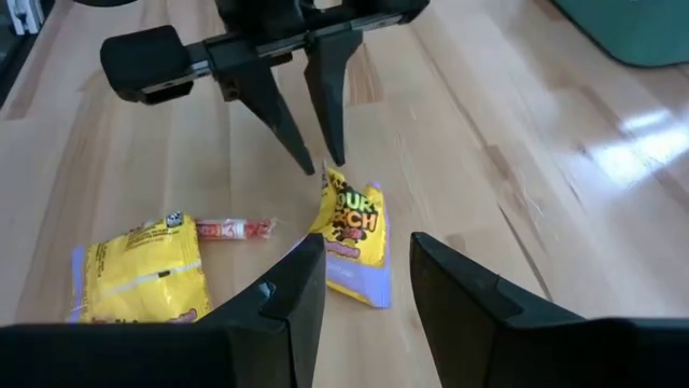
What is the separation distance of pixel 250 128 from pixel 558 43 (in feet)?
0.985

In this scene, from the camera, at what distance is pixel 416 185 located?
243 millimetres

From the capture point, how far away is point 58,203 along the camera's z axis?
236 millimetres

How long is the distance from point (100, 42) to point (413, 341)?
38.9 cm

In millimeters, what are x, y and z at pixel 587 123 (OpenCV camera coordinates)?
(194, -55, 274)

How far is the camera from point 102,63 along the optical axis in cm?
17.0

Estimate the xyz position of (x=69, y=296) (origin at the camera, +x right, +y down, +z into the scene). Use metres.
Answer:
(-0.157, 0.060, 0.200)

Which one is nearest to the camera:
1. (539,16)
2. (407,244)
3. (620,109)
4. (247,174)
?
(407,244)

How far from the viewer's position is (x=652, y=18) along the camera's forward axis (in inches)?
10.81

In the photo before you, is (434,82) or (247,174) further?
(434,82)

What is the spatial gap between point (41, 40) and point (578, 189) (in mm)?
494

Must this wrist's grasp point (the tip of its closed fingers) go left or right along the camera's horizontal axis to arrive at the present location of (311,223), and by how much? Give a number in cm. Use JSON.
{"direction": "left", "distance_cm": 3.0}

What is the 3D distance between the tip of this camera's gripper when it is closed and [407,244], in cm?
11.4

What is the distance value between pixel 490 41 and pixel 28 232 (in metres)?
0.401

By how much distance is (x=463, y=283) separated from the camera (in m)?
0.073

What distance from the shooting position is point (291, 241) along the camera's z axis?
0.719 ft

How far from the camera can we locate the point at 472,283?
0.237ft

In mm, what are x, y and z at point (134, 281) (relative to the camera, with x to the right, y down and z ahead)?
(-112, 48, 188)

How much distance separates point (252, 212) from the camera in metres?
0.231

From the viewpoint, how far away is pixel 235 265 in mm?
210

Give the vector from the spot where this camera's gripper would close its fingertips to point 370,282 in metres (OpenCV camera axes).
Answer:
(0.006, 0.032, 0.087)

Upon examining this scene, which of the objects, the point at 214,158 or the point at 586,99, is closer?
the point at 214,158

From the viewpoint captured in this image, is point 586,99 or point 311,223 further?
point 586,99

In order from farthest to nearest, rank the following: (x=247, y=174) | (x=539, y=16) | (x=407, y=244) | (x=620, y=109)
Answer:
(x=539, y=16)
(x=620, y=109)
(x=247, y=174)
(x=407, y=244)

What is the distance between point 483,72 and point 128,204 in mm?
303

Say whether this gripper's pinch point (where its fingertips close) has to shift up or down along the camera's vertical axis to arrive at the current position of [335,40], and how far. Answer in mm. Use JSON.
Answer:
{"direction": "up", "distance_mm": 106}
